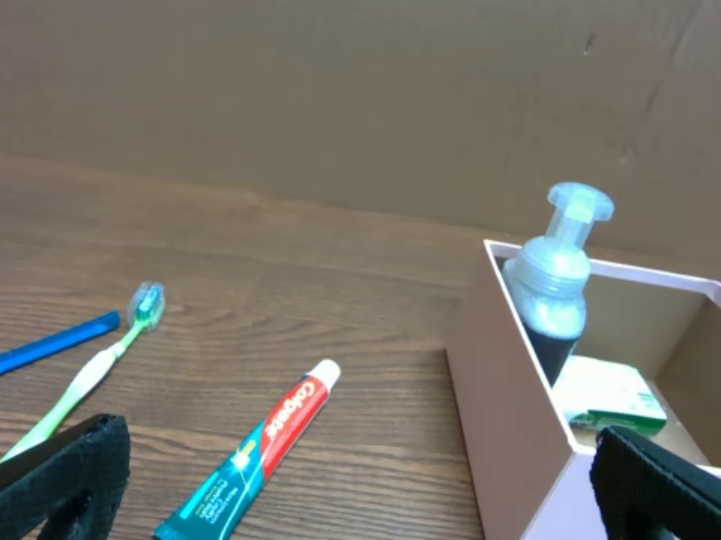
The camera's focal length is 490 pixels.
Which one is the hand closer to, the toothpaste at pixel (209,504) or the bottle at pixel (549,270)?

toothpaste

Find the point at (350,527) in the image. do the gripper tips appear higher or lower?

higher

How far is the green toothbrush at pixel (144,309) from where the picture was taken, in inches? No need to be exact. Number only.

14

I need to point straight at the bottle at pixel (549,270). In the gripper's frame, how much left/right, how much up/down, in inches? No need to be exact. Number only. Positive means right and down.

(4, 2)

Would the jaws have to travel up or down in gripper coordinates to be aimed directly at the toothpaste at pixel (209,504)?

down

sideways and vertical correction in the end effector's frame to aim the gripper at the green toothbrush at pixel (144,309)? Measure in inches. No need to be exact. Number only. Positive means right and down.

(-6, 4)

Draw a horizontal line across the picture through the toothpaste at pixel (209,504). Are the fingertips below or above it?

above

